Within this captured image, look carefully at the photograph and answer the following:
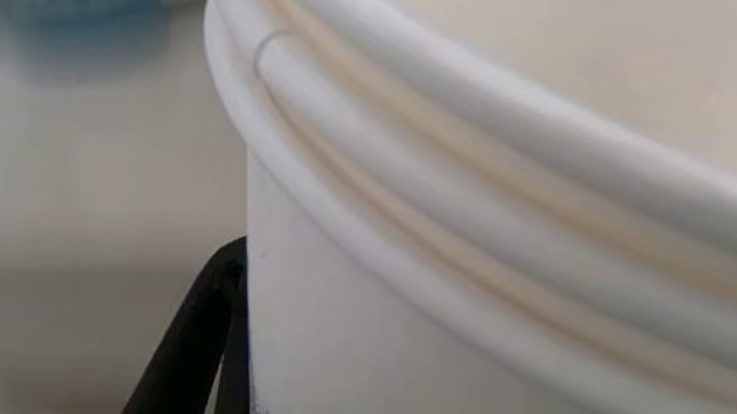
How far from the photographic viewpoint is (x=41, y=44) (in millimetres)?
639

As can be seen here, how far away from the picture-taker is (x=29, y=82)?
592 millimetres

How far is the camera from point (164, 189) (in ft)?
1.546

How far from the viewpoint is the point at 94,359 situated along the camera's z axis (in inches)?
19.60

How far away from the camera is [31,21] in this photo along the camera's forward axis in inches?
24.87

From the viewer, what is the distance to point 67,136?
1.726 ft

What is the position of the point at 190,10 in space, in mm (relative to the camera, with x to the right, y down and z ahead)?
(-130, -143, 679)

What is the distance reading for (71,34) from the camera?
0.635 metres

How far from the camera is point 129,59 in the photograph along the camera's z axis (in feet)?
2.024

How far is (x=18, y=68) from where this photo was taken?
0.615 meters
